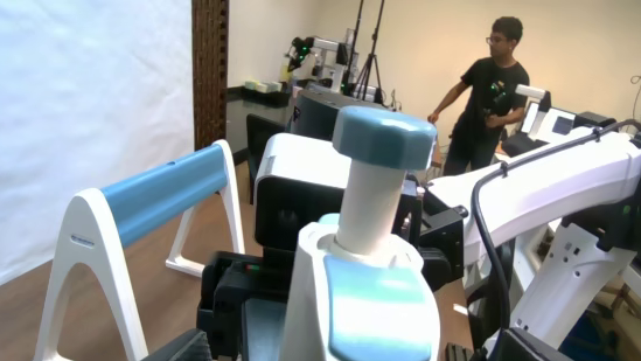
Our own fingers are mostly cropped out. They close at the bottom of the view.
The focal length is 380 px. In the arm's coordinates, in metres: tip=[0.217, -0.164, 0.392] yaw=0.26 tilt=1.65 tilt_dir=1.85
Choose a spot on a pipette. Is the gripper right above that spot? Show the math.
Pipette: pixel (364, 291)
Spot straight below the gripper: (346, 352)
Error right in the picture: about -0.002 m
Error up in the picture: about -0.013 m, after correcting for the viewing angle (in raw pixels, the point is above the landing spot)
Picture right, in the arm's axes = (cos(yaw), sin(yaw)) = (cos(0.26), sin(0.26)) = (0.966, 0.257)
Picture up, in the arm's axes = (-sin(yaw), cos(yaw)) = (-0.257, 0.966)
Move = error right * picture right + error up * picture up = -0.002 * (0.966, 0.257) + (-0.013) * (-0.257, 0.966) = (0.001, -0.013) m
Target = tip + move = (0.217, -0.164) + (0.001, -0.013) = (0.218, -0.177) m
Distance to move = sqrt(0.001^2 + (-0.013)^2) = 0.013 m
Lined up (within 0.02 m)? 0.013 < 0.02, so yes
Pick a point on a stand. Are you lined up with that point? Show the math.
Stand: pixel (143, 222)
Spot straight below the gripper: (346, 352)
Error right in the picture: about -0.233 m
Error up in the picture: about 0.328 m
Picture right, in the arm's axes = (cos(yaw), sin(yaw)) = (cos(0.26), sin(0.26)) = (0.966, 0.257)
Picture up, in the arm's axes = (-sin(yaw), cos(yaw)) = (-0.257, 0.966)
Move = error right * picture right + error up * picture up = -0.233 * (0.966, 0.257) + 0.328 * (-0.257, 0.966) = (-0.309, 0.257) m
Target = tip + move = (0.217, -0.164) + (-0.309, 0.257) = (-0.092, 0.093) m
Distance to move = sqrt((-0.309)^2 + 0.257^2) = 0.402 m
Lined up (within 0.02 m)? 0.402 >= 0.02, so no
